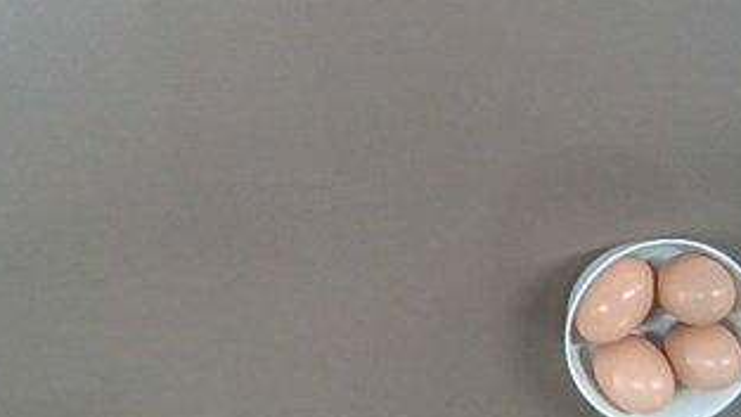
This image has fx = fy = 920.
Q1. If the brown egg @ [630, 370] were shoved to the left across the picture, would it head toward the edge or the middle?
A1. the middle

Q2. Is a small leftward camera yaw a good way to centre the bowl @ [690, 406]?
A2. no

